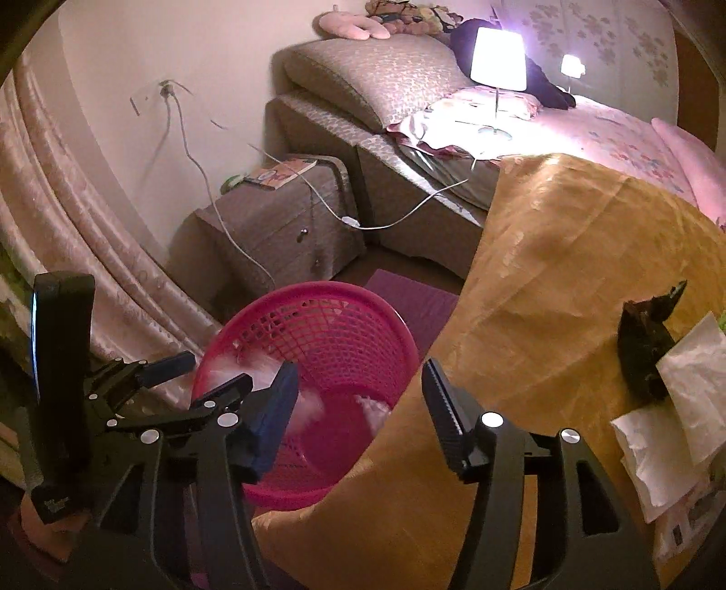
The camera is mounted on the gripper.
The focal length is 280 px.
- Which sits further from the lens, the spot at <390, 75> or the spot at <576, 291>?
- the spot at <390, 75>
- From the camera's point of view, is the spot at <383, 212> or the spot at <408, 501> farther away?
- the spot at <383, 212>
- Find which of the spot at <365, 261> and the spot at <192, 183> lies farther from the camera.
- the spot at <365, 261>
